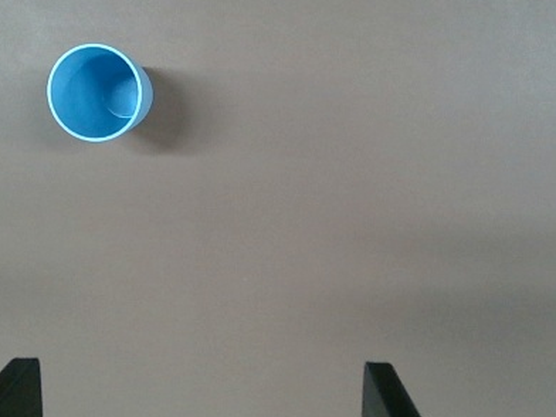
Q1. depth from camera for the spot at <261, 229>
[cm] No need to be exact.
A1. 56

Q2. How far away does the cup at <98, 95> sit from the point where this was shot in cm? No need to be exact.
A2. 52

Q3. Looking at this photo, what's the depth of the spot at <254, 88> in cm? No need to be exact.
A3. 54

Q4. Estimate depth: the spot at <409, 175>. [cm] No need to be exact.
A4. 56

